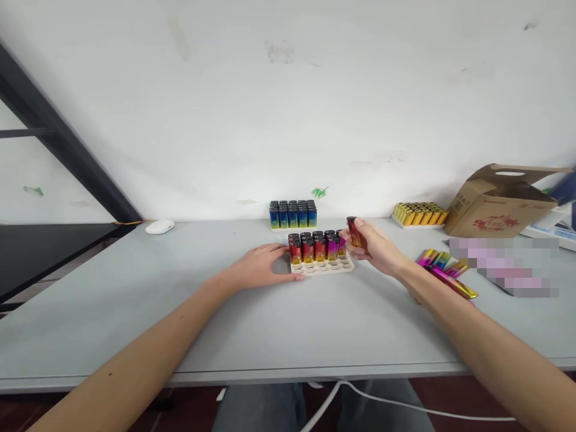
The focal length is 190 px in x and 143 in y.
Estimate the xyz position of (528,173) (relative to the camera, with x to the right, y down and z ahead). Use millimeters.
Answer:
(501, -119, 340)

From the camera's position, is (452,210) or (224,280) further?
(452,210)

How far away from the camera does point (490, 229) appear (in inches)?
15.15

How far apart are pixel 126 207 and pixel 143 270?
0.245 meters

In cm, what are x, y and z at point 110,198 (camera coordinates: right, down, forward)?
(-43.6, -5.6, 53.4)

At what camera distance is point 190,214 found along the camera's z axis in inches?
22.88

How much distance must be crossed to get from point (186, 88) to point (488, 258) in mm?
876

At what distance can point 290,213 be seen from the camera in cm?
46.1

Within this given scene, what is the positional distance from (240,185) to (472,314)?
20.37 inches

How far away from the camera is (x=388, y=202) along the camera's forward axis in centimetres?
49.1

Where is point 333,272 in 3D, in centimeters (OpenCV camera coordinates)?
(8.6, 13.8, 34.7)

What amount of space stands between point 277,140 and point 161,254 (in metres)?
0.424

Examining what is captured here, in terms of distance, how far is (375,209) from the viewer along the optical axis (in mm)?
508

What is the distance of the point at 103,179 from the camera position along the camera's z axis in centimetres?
50.9

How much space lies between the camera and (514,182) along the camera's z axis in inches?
14.29

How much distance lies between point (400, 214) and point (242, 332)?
472 millimetres

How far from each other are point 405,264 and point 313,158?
0.347 meters

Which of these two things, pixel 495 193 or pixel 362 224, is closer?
pixel 362 224

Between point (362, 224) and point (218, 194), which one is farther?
point (218, 194)

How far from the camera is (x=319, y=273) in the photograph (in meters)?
0.346

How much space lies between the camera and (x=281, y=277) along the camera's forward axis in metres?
0.327
